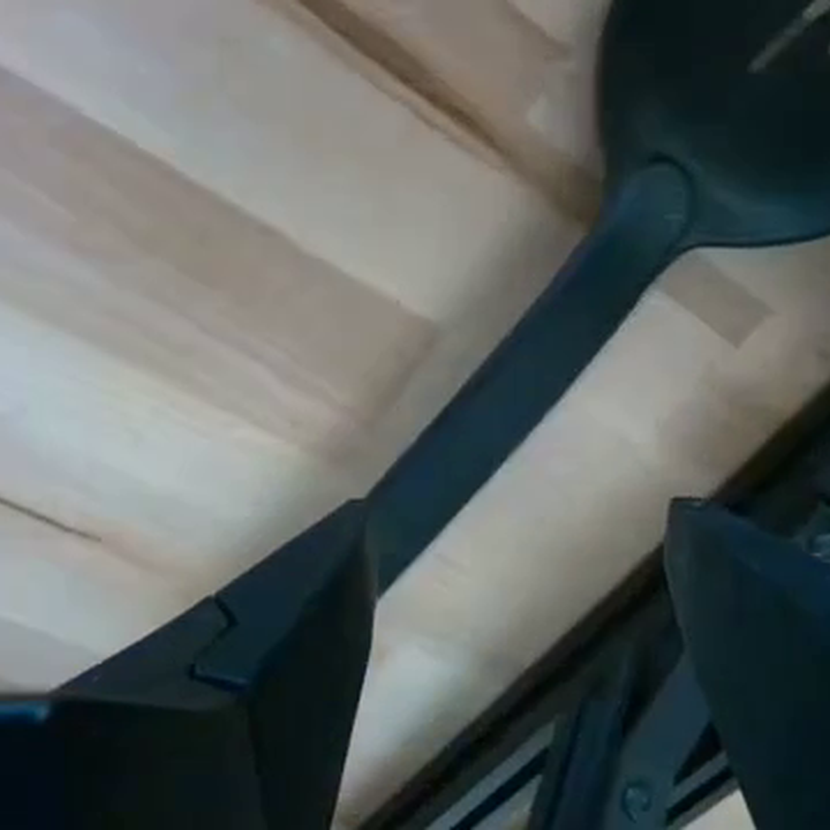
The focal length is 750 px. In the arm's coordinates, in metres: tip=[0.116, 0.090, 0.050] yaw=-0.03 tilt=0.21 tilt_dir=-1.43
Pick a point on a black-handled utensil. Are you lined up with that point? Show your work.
Black-handled utensil: at (796, 111)
Going straight down, the gripper lands at: (507, 352)
Error right in the image: about 0.051 m
Error up in the image: about 0.048 m
Image right, in the arm's axes = (cos(yaw), sin(yaw)) = (cos(-0.03), sin(-0.03)) = (1.000, -0.030)
Image up, in the arm's axes = (-sin(yaw), cos(yaw)) = (0.030, 1.000)
Move = error right * image right + error up * image up = 0.051 * (1.000, -0.030) + 0.048 * (0.030, 1.000) = (0.052, 0.046) m
Target = tip + move = (0.116, 0.090) + (0.052, 0.046) = (0.168, 0.136) m
Length of the move = sqrt(0.052^2 + 0.046^2) = 0.069 m
Lined up (within 0.02 m)? 0.069 >= 0.02, so no
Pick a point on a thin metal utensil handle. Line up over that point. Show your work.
Thin metal utensil handle: at (487, 418)
Going straight down, the gripper lands at: (507, 352)
Error right in the image: about -0.004 m
Error up in the image: about -0.016 m
Image right, in the arm's axes = (cos(yaw), sin(yaw)) = (cos(-0.03), sin(-0.03)) = (1.000, -0.030)
Image up, in the arm's axes = (-sin(yaw), cos(yaw)) = (0.030, 1.000)
Move = error right * image right + error up * image up = -0.004 * (1.000, -0.030) + (-0.016) * (0.030, 1.000) = (-0.004, -0.016) m
Target = tip + move = (0.116, 0.090) + (-0.004, -0.016) = (0.112, 0.074) m
Length of the move = sqrt((-0.004)^2 + (-0.016)^2) = 0.016 m
Lined up to begin with (within 0.02 m)? 0.016 < 0.02, so yes
